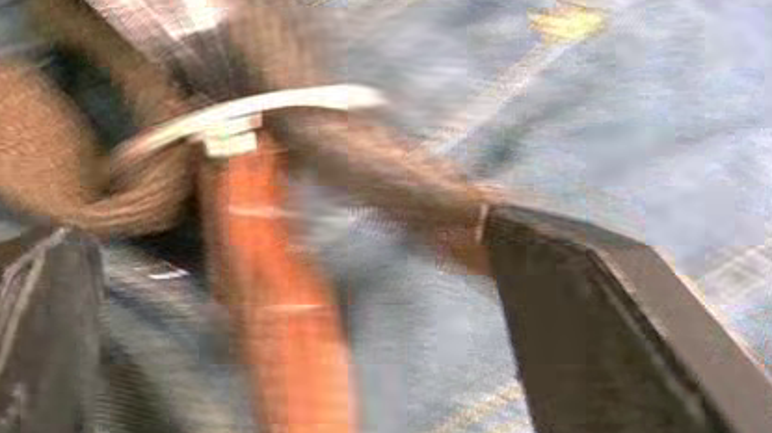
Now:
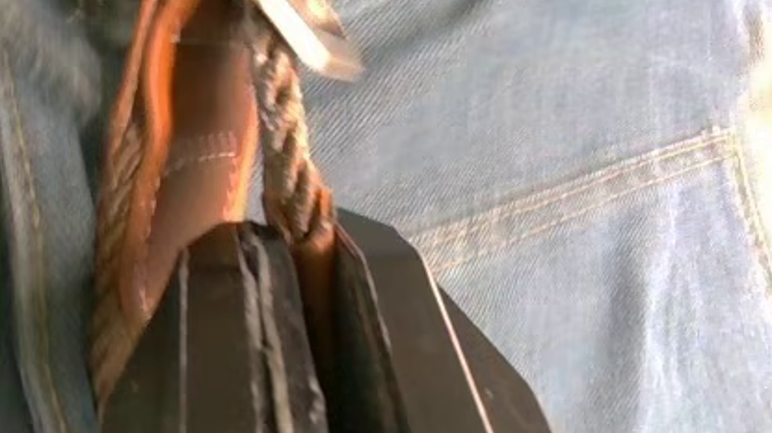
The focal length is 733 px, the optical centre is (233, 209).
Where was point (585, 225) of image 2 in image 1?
hidden
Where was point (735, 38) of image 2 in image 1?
out of view
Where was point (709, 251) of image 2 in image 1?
out of view
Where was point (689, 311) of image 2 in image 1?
out of view
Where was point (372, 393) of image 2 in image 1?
on the gripper
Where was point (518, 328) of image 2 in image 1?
out of view
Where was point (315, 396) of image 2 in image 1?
on the gripper
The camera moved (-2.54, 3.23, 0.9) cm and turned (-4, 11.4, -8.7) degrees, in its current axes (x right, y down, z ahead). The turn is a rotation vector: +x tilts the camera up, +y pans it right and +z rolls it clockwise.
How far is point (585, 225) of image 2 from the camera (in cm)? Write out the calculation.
Same point in image 1: hidden, so can't triangulate
Estimated depth ≈ 20.9 cm
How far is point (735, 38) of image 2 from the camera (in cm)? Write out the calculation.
Same point in image 1: out of view, so can't triangulate
Estimated depth ≈ 26.3 cm
